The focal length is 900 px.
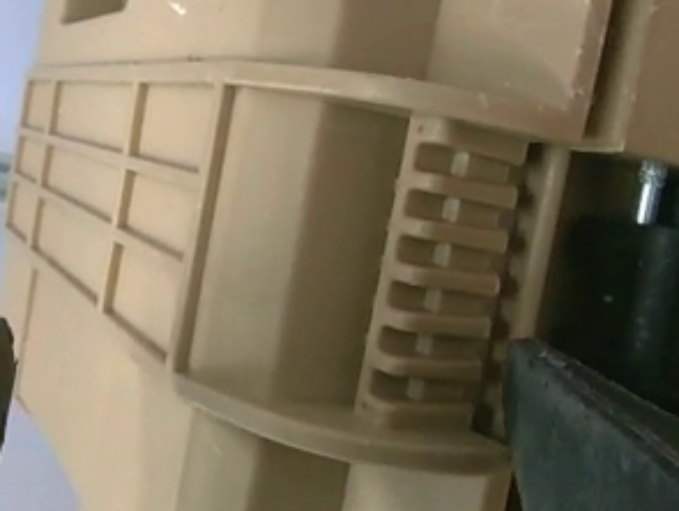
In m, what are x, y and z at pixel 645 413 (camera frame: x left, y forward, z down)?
(-0.036, 0.110, 0.019)

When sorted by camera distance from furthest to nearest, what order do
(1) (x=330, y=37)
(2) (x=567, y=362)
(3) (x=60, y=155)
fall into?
(3) (x=60, y=155) → (1) (x=330, y=37) → (2) (x=567, y=362)

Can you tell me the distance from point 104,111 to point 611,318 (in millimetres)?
133

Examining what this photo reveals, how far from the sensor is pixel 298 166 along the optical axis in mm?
155

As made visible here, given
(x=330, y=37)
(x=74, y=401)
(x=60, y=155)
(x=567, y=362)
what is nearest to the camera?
(x=567, y=362)

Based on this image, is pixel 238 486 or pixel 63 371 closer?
pixel 238 486

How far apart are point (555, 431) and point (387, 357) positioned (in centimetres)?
3.7

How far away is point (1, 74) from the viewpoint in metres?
0.656

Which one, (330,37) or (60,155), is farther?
(60,155)

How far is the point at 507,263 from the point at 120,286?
9.0 centimetres

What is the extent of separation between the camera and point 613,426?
0.106 metres

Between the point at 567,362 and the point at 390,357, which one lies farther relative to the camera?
the point at 390,357

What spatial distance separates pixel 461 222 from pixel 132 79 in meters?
0.092

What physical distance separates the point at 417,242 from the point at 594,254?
3.5 centimetres

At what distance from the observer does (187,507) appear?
16.7 cm

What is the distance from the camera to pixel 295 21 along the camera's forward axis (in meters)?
0.155

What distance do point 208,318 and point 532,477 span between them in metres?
0.063

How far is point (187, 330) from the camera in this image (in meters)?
0.165

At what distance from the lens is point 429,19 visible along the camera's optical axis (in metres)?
0.157

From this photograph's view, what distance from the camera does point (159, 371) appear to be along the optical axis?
0.173 m

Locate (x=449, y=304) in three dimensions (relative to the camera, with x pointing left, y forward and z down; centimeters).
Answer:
(-1.9, 15.8, 0.8)

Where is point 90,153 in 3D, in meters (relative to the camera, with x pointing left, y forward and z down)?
(0.064, 0.228, -0.026)

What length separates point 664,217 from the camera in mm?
164
